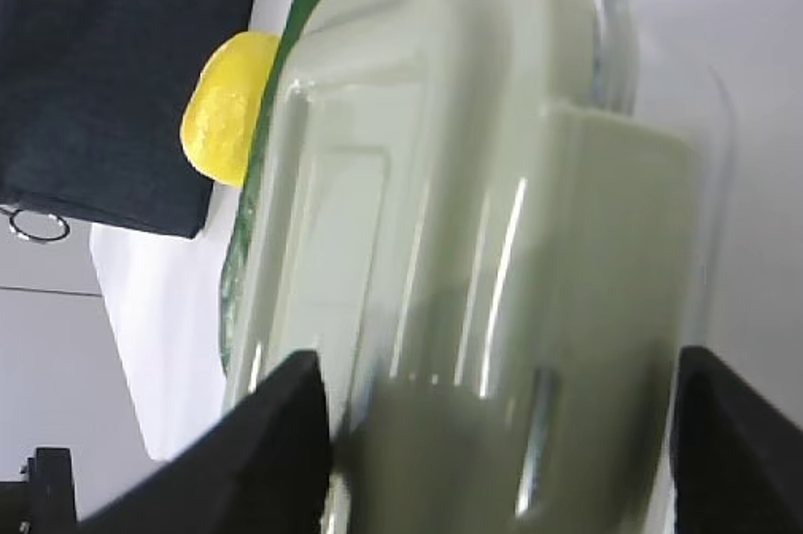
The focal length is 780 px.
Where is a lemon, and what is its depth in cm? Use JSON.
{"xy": [221, 116], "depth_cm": 29.7}
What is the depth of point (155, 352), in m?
0.488
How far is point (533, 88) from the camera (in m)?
0.092
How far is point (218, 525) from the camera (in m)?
0.074
